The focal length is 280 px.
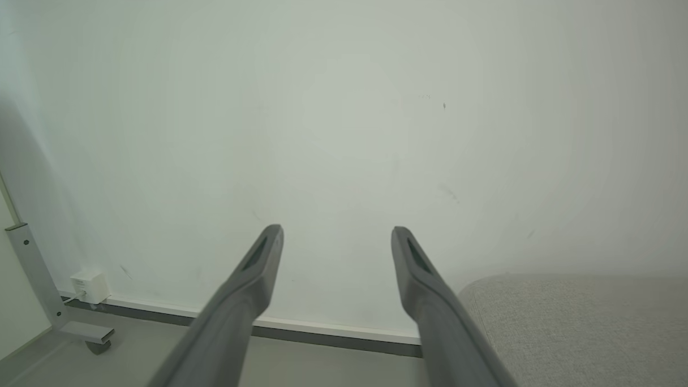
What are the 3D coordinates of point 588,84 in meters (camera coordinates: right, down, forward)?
(0.404, -0.181, 0.458)

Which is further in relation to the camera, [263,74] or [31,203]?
[31,203]

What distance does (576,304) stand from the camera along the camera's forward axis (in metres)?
0.335

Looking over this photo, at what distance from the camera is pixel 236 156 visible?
2.029 feet

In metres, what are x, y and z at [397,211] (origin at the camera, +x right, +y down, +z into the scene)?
(0.111, 0.039, 0.587)

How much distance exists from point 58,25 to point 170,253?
0.599m

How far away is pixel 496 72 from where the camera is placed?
0.482 m

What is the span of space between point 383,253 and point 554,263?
1.166 ft

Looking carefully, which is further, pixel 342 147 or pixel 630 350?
pixel 342 147

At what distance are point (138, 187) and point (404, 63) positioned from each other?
0.698 metres

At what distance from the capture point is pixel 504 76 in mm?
481

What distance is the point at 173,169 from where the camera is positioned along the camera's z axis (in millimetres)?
659

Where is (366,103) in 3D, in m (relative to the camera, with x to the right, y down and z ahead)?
(0.041, -0.170, 0.537)

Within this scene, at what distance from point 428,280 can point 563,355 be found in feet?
1.045

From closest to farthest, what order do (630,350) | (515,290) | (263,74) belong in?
(630,350) < (515,290) < (263,74)

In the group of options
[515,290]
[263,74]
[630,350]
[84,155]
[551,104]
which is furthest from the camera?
[84,155]

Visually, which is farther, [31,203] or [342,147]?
[31,203]

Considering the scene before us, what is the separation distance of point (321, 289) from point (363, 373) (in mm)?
230

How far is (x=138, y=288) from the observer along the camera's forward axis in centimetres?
81.1

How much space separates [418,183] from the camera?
561mm

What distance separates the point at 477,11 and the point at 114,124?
80.8 cm

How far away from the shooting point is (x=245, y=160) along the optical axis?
61.7cm

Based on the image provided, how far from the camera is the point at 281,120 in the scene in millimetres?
577
